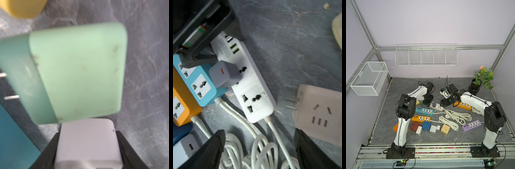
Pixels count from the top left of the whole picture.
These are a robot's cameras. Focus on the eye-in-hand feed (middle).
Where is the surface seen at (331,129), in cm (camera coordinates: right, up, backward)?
(8.3, -4.7, -10.7)

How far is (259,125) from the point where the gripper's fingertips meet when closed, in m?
0.089

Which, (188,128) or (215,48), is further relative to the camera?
(188,128)

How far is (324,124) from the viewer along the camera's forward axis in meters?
0.109

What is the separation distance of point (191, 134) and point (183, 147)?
2.8 cm

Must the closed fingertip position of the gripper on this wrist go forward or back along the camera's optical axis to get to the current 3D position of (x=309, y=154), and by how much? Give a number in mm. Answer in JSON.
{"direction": "back", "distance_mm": 29}

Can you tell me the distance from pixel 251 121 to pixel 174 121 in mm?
167

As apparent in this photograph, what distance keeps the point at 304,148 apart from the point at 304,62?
0.126 metres

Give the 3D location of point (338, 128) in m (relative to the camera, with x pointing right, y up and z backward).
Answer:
(0.090, -0.045, -0.105)

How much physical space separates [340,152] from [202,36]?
249mm

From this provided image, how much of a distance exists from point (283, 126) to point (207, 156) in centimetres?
13.2

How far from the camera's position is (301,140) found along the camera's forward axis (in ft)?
0.259

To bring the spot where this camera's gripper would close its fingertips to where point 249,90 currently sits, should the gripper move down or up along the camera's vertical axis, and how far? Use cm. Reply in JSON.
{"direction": "up", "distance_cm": 4.0}

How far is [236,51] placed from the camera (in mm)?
161

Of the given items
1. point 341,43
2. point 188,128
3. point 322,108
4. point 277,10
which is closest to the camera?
point 322,108

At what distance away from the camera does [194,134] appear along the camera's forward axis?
221mm

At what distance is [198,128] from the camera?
0.218 metres

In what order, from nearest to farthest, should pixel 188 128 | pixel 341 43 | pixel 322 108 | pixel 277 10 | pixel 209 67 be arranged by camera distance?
pixel 322 108, pixel 341 43, pixel 277 10, pixel 209 67, pixel 188 128

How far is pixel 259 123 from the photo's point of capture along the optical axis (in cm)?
18.2

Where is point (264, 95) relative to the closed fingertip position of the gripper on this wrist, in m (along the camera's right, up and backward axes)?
(0.009, 0.033, -0.052)

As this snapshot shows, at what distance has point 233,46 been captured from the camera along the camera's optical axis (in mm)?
162

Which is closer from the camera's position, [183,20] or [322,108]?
[183,20]

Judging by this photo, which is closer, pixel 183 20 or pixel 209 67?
pixel 183 20

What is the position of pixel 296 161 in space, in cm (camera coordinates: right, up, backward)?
(6.4, -11.7, -15.7)

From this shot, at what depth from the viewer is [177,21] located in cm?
8.3

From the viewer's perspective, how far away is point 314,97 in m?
0.112

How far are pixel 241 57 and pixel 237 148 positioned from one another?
0.517ft
